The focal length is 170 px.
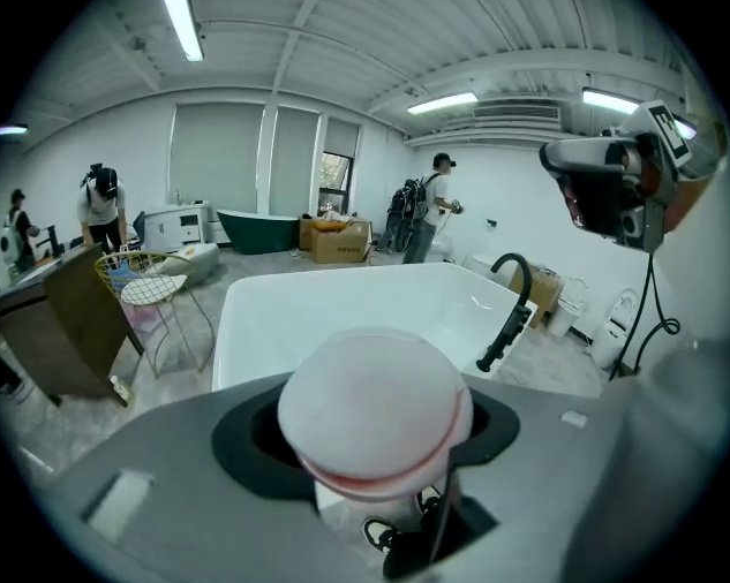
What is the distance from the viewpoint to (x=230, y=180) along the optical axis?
6.560ft

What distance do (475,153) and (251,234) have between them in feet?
12.789

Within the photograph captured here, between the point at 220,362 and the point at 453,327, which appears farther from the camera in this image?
the point at 453,327

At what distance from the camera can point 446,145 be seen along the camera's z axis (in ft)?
8.728

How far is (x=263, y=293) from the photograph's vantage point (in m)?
0.606

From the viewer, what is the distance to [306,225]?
7.866 ft

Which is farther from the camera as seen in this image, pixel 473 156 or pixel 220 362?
pixel 473 156

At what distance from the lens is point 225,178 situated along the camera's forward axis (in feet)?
6.363

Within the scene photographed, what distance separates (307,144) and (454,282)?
123.91 inches

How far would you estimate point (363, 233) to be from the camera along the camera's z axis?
2.291 m

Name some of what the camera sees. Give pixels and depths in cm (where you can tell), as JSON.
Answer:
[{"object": "bathtub", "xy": [340, 303], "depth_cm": 80.0}, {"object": "wire chair", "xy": [138, 290]}, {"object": "curved black faucet", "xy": [510, 324], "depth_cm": 28.4}]

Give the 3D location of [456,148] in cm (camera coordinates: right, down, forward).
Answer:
(174.9, -276.8, 254.8)

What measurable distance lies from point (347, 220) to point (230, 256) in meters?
1.748

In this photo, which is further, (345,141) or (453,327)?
(345,141)

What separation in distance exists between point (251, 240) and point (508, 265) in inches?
152.66

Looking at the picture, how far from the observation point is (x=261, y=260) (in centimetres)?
211.0

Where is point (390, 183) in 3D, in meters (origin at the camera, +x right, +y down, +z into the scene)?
(0.549, -2.345, 3.402)

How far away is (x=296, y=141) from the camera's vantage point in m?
2.236
